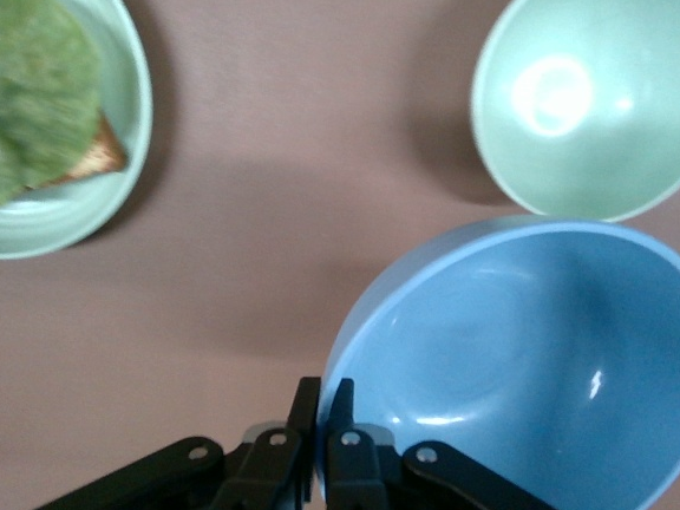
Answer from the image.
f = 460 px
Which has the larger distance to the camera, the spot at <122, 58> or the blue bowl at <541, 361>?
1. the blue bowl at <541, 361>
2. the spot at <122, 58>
2
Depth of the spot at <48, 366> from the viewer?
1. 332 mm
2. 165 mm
1
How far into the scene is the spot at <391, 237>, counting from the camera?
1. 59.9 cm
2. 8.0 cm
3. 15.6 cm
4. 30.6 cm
4
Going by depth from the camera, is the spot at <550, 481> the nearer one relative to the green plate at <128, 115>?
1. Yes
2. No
1
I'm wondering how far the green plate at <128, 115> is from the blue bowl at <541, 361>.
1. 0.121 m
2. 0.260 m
2
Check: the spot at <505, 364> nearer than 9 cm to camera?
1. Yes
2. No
2
